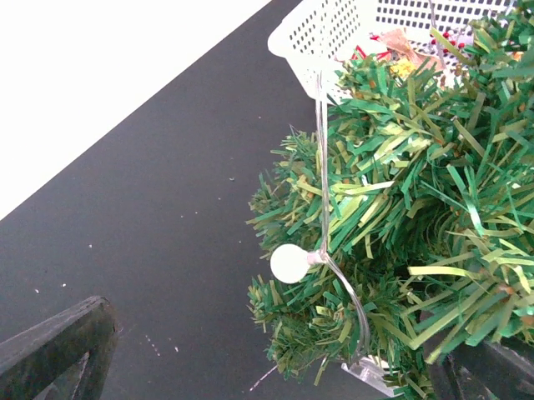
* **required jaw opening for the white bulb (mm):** 14
